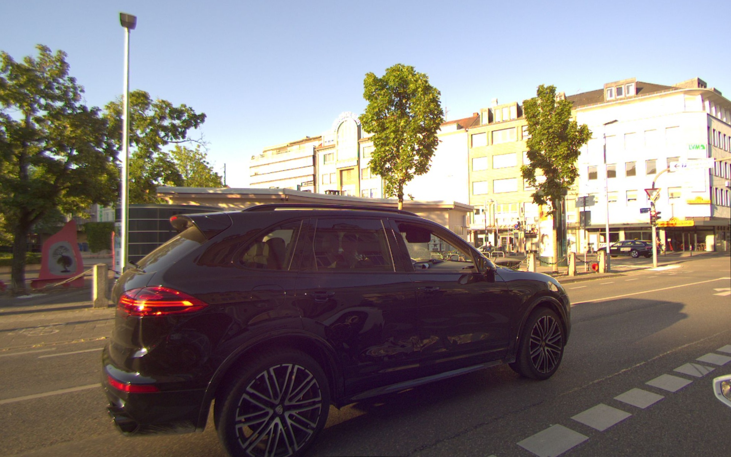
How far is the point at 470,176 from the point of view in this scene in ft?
168

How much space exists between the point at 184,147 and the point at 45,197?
2240 cm

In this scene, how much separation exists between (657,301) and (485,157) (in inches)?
1731

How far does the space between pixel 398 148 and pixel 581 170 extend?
4006cm

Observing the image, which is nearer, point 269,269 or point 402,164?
point 269,269

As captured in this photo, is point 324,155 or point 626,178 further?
point 324,155

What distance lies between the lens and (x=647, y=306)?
7832 millimetres

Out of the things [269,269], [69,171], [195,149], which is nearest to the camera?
[269,269]

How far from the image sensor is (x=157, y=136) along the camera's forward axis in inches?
853

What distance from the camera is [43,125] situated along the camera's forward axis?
1347cm

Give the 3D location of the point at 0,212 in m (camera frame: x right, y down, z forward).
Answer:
(-23.39, -1.16, 23.84)

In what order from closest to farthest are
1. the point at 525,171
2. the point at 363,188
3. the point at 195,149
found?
the point at 525,171
the point at 195,149
the point at 363,188

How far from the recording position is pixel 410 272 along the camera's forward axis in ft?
10.6

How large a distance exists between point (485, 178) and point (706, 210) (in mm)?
23288

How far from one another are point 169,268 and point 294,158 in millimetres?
68580

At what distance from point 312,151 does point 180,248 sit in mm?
66282

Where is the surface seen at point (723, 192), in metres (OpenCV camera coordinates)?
(40.96, -4.27, 43.18)

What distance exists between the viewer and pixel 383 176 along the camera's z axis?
39.9 feet

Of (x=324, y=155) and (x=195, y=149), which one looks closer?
(x=195, y=149)

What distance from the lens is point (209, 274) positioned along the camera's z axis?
2.38 meters

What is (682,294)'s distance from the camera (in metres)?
9.44

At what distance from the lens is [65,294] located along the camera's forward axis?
10.9m

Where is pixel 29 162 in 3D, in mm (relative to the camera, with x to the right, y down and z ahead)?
(-10318, -2021, 11400)
